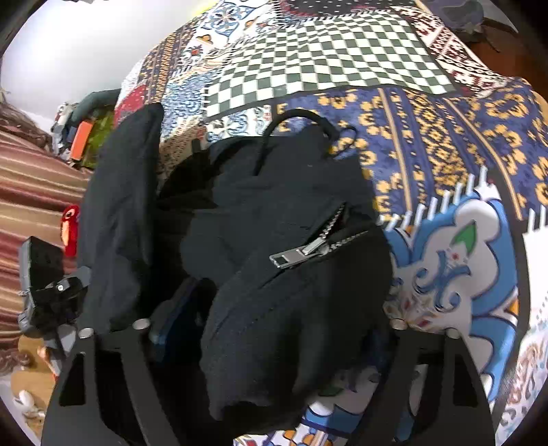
- Which is further off, the point at 125,272 or the point at 337,82?
- The point at 337,82.
- For this image, determine the depth of the point at 426,207.
- Approx. 10.6cm.
- Check whether the point at 233,121 lies at a greater depth than the point at 325,100.
- Yes.
- Please report the distance between the lens and the point at 313,154.
- Approx. 14.4cm.
